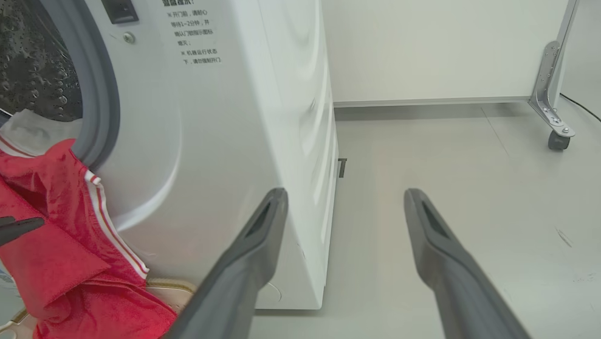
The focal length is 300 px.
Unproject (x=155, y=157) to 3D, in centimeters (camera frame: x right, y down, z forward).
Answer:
(-14.3, -1.2, 31.3)

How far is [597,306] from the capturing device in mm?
383

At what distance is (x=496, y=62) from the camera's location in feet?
2.369

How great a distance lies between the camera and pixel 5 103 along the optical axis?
1.602ft

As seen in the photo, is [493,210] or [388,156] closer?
[493,210]

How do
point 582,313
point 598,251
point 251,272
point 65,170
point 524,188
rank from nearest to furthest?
point 251,272 < point 65,170 < point 582,313 < point 598,251 < point 524,188

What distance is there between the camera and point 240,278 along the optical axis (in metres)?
0.072

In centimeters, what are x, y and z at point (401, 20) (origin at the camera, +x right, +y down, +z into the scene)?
(24.2, -35.6, 71.0)

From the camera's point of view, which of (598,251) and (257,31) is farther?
(598,251)

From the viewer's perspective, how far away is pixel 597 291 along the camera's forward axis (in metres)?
0.400

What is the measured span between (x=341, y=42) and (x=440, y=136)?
14.46 inches

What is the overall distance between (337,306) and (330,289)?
34 millimetres

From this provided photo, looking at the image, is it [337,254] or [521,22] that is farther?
[521,22]

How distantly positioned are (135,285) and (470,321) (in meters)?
0.422

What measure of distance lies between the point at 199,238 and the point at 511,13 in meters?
0.801

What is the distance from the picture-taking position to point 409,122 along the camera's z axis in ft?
2.923

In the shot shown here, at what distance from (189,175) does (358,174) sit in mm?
500

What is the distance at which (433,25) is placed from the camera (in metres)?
0.700

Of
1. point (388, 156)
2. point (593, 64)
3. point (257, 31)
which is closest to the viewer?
point (257, 31)

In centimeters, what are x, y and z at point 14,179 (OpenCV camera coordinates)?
(-30.9, 1.2, 34.4)

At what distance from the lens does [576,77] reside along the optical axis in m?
0.970

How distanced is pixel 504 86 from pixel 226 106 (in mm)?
805

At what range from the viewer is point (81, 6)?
23.9cm
